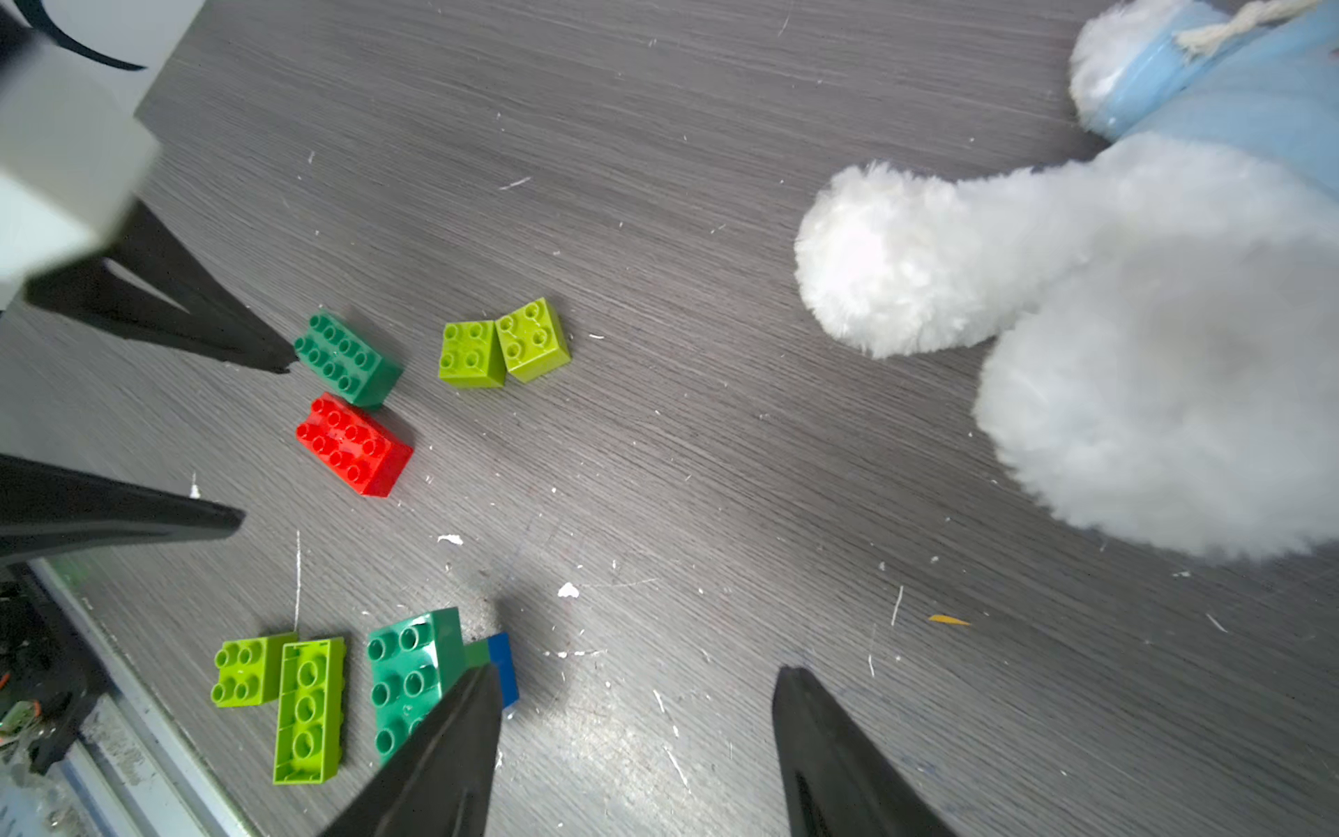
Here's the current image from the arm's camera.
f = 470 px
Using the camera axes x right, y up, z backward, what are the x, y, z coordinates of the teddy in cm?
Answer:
(11.0, 3.1, -10.3)
